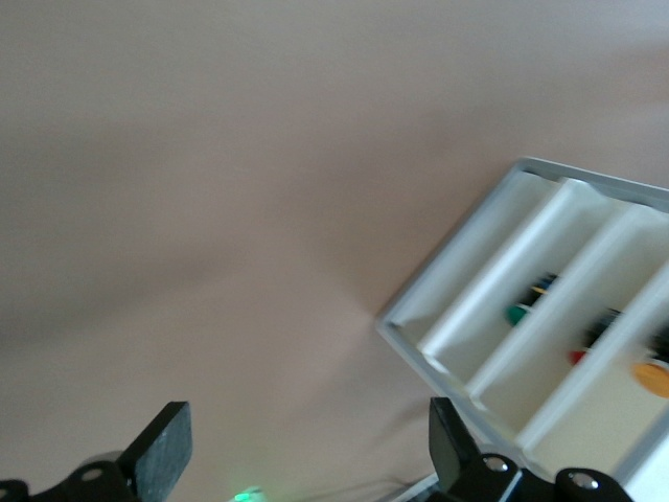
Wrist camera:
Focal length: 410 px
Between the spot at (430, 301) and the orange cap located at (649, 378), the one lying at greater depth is the spot at (430, 301).
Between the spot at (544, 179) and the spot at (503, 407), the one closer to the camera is the spot at (503, 407).
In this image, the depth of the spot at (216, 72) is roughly 0.328 m.
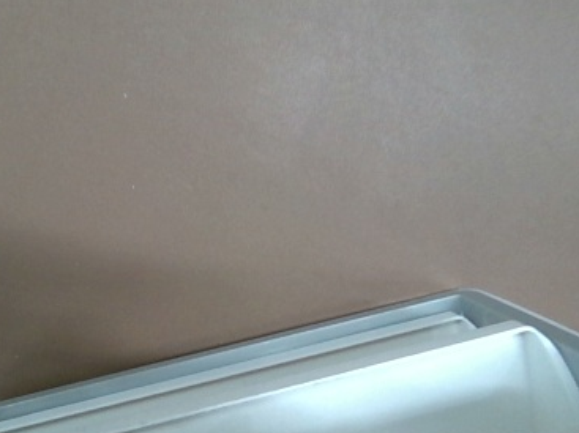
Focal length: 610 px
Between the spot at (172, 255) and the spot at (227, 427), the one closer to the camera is the spot at (227, 427).
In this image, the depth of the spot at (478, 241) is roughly 0.341 m.
